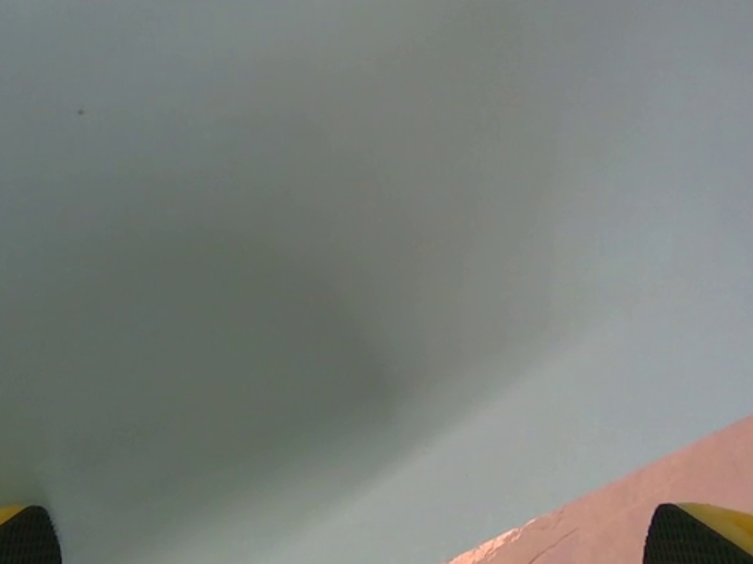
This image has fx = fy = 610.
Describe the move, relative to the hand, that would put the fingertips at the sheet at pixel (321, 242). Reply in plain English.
0.00 m left, 0.04 m up and 0.03 m forward to get there.
